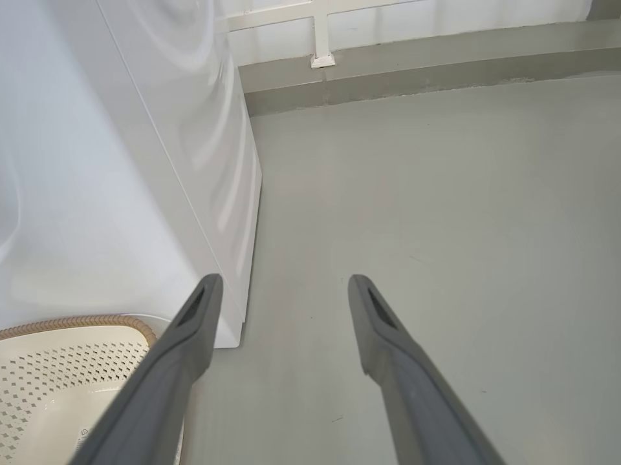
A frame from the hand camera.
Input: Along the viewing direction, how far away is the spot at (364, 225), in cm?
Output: Around 59.6 cm.
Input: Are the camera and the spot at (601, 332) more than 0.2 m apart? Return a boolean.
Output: True
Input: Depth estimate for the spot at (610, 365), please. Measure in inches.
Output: I'd estimate 15.7 in.
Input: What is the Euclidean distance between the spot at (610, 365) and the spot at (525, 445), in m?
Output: My estimate is 0.154 m.
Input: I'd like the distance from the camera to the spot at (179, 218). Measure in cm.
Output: Around 26.9 cm.
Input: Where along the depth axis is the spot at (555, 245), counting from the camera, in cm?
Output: Close to 52.8 cm.
